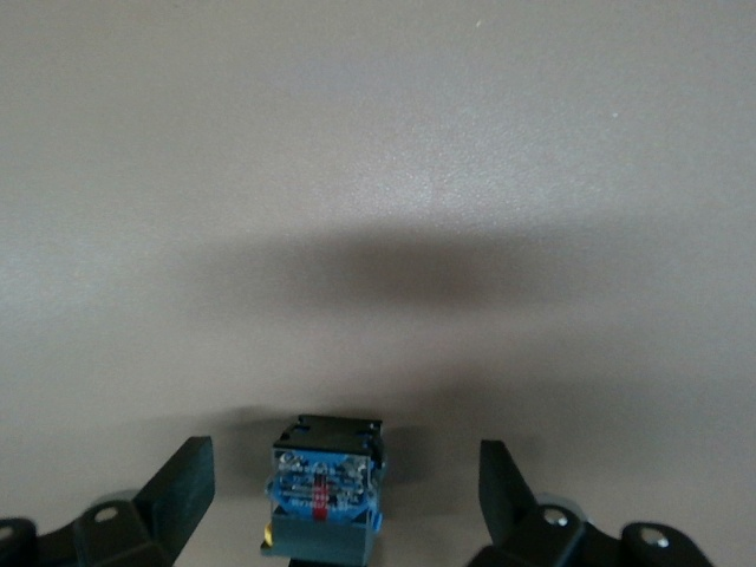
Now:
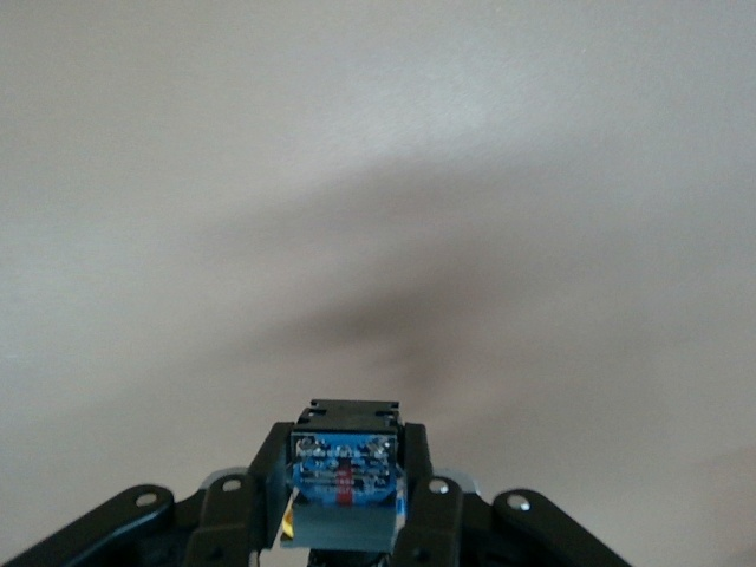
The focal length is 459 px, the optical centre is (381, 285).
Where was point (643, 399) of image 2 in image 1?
out of view
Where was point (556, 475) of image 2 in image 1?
out of view
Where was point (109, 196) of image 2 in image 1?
out of view
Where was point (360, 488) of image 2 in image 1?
moved
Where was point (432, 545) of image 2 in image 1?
on the gripper
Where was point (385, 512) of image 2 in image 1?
moved
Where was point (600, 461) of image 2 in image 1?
out of view
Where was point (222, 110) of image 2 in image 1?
[30, 112]
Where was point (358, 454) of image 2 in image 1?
moved
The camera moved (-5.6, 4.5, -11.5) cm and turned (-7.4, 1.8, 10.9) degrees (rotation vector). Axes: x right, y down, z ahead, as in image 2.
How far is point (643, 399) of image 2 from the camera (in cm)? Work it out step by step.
In image 1: out of view, so can't triangulate
Estimated depth ≈ 30.9 cm
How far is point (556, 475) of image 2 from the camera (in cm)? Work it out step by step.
In image 1: out of view, so can't triangulate
Estimated depth ≈ 32.7 cm
